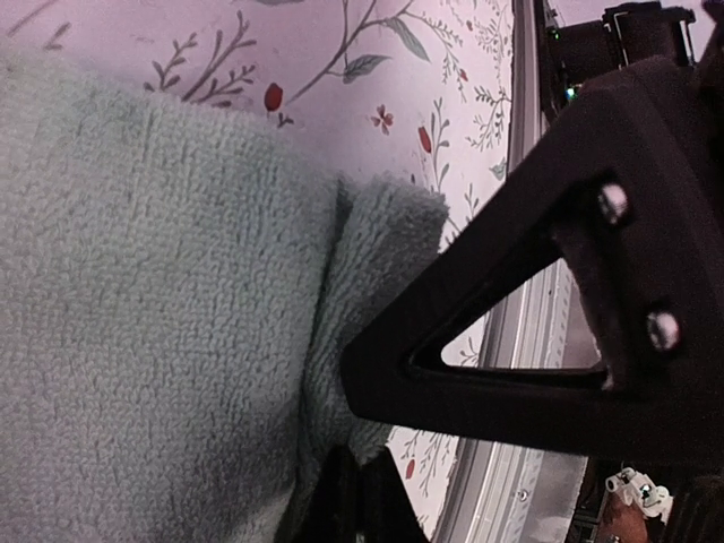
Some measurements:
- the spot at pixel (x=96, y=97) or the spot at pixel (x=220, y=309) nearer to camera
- The spot at pixel (x=96, y=97)
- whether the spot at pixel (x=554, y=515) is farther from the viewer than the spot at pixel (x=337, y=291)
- Yes
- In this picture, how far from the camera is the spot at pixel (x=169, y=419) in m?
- Approx. 0.067 meters
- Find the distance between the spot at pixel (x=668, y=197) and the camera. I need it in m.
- Approx. 0.043 meters
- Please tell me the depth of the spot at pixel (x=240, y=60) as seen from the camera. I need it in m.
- Approx. 0.084 meters
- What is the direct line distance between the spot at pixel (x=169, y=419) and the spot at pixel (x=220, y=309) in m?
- Approx. 0.025 meters
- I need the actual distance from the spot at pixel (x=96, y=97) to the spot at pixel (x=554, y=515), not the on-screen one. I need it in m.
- Approx. 0.551 meters
